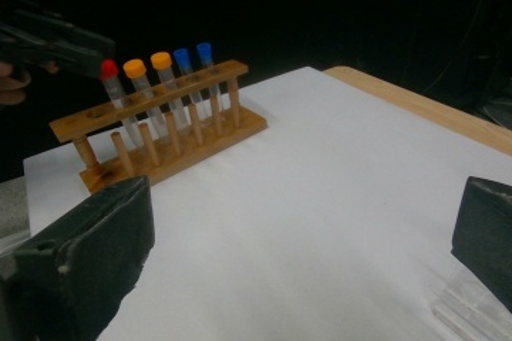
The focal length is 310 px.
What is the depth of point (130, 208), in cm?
7.5
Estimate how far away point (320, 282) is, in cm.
25.9
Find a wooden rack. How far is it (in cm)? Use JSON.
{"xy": [157, 159], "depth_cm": 36.6}
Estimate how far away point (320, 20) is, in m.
1.399
